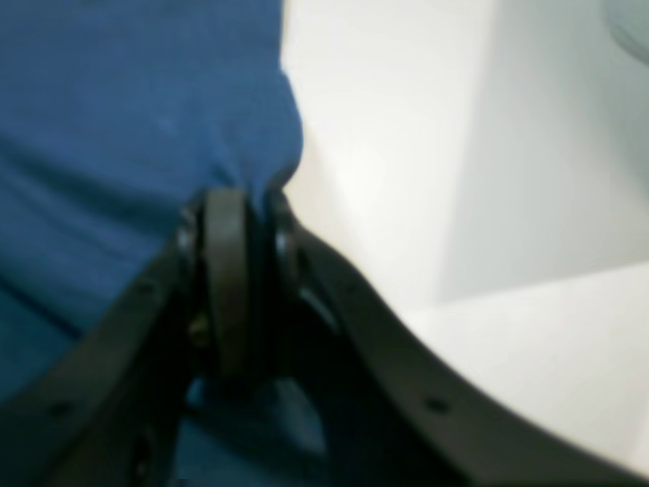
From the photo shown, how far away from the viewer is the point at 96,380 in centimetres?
5.8

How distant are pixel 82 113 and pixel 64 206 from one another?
38mm

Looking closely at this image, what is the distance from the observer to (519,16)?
26.7 centimetres

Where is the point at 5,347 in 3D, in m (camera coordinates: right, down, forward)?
(-0.104, 0.034, 0.127)

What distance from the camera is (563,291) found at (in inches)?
9.00

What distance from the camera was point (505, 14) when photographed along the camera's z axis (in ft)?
0.865

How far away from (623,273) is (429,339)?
0.118 m

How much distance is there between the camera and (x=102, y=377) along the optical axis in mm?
59

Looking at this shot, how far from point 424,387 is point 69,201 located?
0.137 m

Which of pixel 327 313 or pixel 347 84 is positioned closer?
pixel 327 313

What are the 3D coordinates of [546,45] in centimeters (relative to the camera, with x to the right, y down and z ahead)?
(12.1, -10.9, 26.8)

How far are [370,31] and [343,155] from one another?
7.1 centimetres

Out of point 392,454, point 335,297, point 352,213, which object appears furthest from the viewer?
point 352,213

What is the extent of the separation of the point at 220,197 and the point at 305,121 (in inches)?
4.38

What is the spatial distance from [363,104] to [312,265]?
0.143 meters

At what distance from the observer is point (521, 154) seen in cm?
24.1

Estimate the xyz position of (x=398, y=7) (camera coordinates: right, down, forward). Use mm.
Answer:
(37, -121, 238)

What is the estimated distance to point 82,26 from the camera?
6.39 inches

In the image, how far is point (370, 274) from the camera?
0.637 ft

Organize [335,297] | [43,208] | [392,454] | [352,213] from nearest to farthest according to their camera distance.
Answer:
[392,454] → [335,297] → [43,208] → [352,213]

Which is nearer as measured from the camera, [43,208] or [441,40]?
[43,208]

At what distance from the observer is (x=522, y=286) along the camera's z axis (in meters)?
0.221

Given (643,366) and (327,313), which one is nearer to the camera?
(327,313)
